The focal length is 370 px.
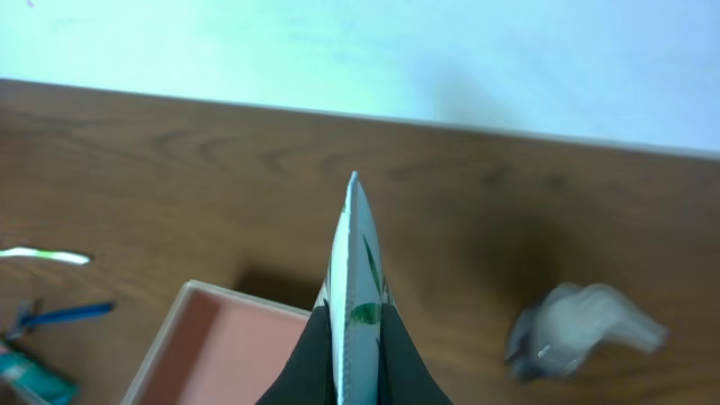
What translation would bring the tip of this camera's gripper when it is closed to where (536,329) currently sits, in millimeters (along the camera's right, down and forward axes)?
(163, 81, 234)

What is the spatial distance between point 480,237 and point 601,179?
0.20 meters

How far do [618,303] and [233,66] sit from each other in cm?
55.3

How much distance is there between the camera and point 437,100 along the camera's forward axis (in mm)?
528

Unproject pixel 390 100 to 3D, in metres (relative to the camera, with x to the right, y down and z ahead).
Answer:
(0.051, -0.150, 0.547)

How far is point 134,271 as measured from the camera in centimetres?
49.0

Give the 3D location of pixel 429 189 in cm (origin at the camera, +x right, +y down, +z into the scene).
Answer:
(10.3, -1.6, 51.9)

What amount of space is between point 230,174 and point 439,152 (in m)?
0.32

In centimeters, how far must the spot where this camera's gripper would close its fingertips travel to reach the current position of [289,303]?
38.0

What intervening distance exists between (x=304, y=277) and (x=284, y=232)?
0.07m

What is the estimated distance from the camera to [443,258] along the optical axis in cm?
46.8

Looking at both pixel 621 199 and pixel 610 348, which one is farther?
pixel 621 199

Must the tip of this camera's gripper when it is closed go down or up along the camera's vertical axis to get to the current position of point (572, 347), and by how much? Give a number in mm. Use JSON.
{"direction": "down", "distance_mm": 85}

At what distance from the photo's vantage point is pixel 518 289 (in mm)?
441

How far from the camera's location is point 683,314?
1.360 feet

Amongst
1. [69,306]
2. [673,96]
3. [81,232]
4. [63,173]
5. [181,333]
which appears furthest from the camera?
[63,173]

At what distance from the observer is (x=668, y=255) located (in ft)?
1.47

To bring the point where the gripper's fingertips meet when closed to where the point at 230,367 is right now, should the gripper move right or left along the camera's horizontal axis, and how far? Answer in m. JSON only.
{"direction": "left", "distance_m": 0.147}

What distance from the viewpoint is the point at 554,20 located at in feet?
1.28

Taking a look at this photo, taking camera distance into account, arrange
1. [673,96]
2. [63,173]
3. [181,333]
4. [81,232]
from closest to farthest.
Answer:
[181,333] < [673,96] < [81,232] < [63,173]

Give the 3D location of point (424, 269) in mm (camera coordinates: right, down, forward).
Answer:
(86, 87, 462)

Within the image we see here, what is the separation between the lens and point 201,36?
1.693 feet

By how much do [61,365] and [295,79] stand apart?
47.8 cm

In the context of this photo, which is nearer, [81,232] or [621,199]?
[621,199]

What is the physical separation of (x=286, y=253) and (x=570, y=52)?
1.389ft

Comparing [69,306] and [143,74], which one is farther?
[143,74]

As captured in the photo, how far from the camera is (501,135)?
55.7 cm
